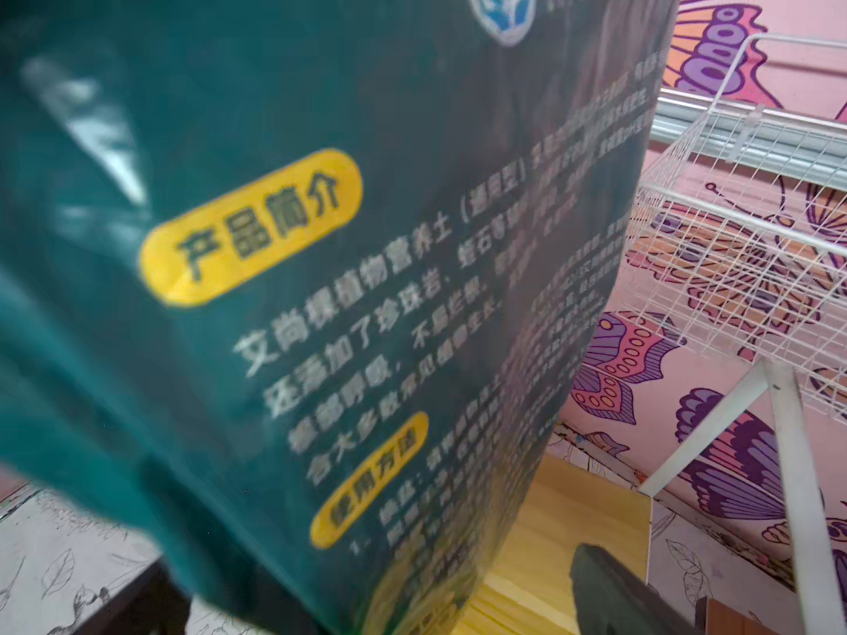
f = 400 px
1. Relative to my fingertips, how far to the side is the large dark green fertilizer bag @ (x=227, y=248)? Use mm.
left: 20 millimetres
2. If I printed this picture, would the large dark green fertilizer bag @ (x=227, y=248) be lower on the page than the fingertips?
no
